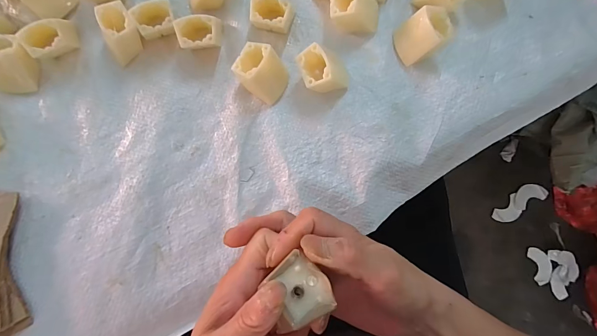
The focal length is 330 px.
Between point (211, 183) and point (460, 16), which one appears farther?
point (460, 16)

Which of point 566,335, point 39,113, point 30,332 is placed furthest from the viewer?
point 566,335

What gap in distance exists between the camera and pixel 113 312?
10.47 inches

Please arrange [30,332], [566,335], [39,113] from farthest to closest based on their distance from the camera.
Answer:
1. [566,335]
2. [39,113]
3. [30,332]

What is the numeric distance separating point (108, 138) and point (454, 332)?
0.322 metres

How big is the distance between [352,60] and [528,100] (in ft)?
0.578

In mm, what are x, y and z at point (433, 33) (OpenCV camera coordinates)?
(117, -116, 281)

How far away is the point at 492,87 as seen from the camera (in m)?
0.306

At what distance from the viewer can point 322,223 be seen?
20.6cm

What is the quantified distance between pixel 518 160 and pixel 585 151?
0.720 feet

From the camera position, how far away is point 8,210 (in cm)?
27.0

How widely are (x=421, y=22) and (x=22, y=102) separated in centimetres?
37.0

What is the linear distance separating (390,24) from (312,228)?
0.225 m

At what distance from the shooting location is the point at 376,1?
12.34 inches

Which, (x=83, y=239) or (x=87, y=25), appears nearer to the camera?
(x=83, y=239)

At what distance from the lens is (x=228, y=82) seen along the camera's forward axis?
1.008 ft

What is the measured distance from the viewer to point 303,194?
28.4cm

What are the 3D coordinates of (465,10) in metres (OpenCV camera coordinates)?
(0.164, -0.155, 0.319)

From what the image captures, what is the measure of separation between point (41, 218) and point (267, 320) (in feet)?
0.779

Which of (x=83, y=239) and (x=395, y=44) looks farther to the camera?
(x=395, y=44)

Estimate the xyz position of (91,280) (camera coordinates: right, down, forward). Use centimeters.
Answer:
(-17.2, 9.3, 26.9)

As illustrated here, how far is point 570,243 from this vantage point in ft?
3.266

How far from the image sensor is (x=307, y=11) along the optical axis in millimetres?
319
